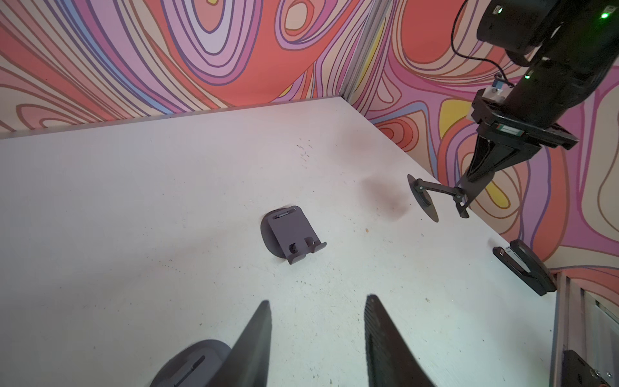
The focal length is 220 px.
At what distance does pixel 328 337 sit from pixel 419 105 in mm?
604

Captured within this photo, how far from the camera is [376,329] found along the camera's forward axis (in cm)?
7.9

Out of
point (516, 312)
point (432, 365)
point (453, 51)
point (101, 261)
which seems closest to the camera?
point (101, 261)

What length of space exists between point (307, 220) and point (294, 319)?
13.2cm

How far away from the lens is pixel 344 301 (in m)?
0.303

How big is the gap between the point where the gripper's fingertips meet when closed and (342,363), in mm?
217

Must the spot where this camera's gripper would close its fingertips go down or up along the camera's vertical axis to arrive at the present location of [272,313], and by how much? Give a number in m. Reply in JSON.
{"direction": "down", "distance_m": 0.092}

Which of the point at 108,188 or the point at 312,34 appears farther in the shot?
the point at 312,34

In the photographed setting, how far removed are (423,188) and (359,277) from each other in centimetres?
17.6

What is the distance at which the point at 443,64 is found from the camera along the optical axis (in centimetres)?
54.7

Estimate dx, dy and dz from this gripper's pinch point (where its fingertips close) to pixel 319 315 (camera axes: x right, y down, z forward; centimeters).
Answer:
(1.1, 10.3, 18.6)

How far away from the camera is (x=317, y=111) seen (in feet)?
2.046

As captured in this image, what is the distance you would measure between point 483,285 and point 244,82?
643 millimetres

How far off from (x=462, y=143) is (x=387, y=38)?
0.351m

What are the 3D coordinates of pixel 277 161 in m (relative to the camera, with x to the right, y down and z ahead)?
(-0.068, -0.055, 0.441)

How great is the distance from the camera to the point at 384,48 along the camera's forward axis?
2.117ft

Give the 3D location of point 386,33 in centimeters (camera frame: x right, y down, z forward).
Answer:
(22.0, -42.8, 63.0)

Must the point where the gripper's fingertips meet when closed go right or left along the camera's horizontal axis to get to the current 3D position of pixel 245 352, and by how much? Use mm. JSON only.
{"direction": "left", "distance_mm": 20}

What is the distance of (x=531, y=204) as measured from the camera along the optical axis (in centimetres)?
49.9

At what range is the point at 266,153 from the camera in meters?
0.446

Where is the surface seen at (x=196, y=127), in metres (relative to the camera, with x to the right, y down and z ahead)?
(-0.228, -0.117, 0.432)

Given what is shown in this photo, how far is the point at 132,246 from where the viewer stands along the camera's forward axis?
0.872ft

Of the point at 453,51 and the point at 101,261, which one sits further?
the point at 453,51

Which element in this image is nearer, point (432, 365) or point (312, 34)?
point (432, 365)

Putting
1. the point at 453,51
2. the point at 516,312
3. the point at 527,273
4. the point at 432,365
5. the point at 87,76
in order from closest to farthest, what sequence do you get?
the point at 432,365 < the point at 87,76 < the point at 516,312 < the point at 527,273 < the point at 453,51

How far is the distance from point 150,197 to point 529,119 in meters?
0.496

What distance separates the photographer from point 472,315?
0.351 metres
